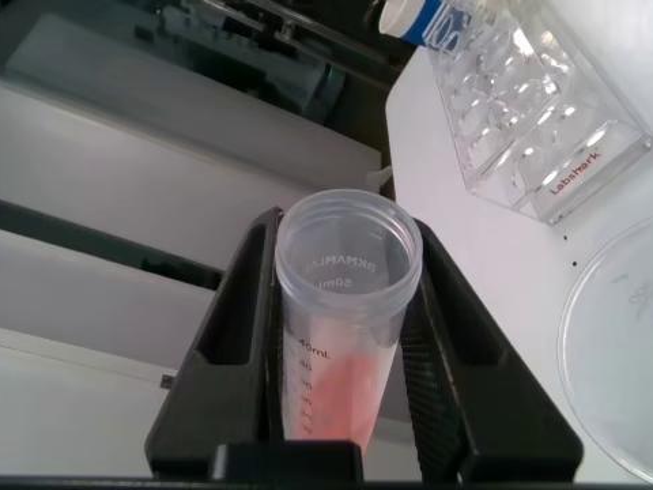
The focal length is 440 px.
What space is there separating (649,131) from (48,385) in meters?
0.821

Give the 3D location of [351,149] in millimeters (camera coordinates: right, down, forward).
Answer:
(129, -508, 2343)

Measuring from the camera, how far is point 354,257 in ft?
0.371

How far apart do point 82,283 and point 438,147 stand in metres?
0.799

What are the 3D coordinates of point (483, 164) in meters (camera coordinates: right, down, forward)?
(0.102, -0.053, 0.294)

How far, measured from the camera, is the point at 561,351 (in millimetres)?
159

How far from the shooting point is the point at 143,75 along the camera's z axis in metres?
2.010

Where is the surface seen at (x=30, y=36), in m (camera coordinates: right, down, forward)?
(-1.337, -0.946, 1.871)

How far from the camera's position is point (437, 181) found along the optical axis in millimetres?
478

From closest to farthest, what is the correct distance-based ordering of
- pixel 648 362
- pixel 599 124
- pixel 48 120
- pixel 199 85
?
1. pixel 648 362
2. pixel 599 124
3. pixel 48 120
4. pixel 199 85

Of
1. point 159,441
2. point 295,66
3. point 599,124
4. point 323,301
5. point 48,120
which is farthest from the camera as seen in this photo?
point 295,66

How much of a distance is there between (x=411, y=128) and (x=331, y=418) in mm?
520

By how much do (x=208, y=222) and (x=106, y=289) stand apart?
60.6cm

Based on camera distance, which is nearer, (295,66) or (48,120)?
(48,120)

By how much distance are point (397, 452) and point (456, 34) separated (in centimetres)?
76.0

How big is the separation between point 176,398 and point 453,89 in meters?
0.358

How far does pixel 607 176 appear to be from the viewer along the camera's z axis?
0.938 feet

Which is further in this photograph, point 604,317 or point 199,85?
point 199,85

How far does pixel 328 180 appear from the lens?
2176 mm

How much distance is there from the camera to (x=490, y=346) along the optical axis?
8.6 centimetres

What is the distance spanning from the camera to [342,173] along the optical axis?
7.341 ft

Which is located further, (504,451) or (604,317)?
(604,317)

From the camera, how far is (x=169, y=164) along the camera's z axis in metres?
1.510
